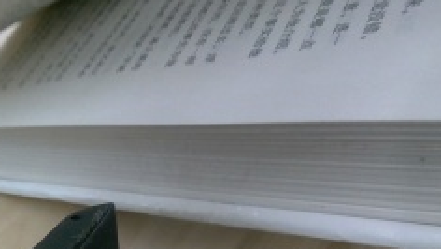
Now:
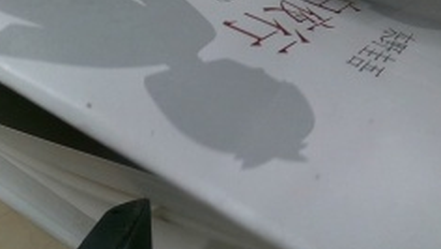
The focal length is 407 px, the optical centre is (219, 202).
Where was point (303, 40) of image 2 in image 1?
out of view
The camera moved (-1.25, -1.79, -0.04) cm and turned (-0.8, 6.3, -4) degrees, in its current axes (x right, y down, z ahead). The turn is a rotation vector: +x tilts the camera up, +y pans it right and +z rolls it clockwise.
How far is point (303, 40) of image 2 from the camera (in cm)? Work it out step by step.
Same point in image 1: out of view, so can't triangulate
Depth by eye ≈ 8.8 cm
